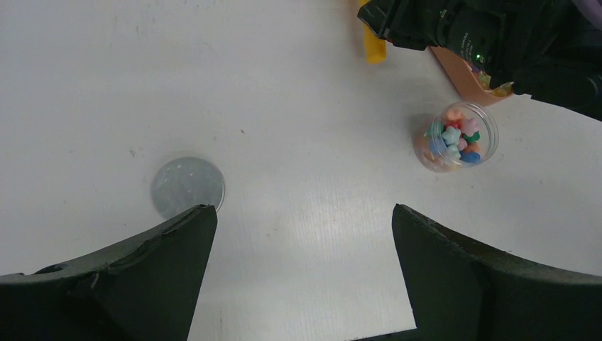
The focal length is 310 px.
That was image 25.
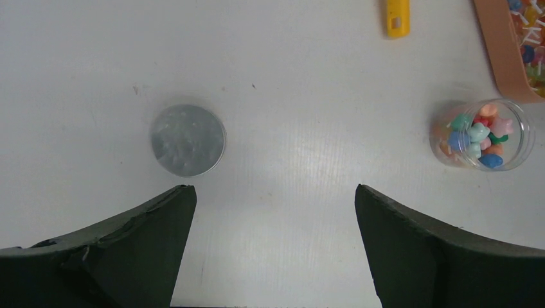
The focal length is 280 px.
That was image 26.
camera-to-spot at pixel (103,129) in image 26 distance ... 317 millimetres
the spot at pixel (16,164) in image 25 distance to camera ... 353 millimetres
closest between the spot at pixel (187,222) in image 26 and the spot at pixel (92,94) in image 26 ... the spot at pixel (187,222) in image 26
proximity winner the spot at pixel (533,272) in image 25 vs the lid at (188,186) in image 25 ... the spot at pixel (533,272) in image 25
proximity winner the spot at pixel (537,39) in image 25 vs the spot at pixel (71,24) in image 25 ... the spot at pixel (537,39) in image 25
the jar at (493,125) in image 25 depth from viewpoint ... 382 millimetres
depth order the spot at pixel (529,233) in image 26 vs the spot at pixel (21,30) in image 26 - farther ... the spot at pixel (529,233) in image 26
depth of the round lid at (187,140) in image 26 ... 322 millimetres
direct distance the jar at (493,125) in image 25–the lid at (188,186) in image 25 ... 383 millimetres
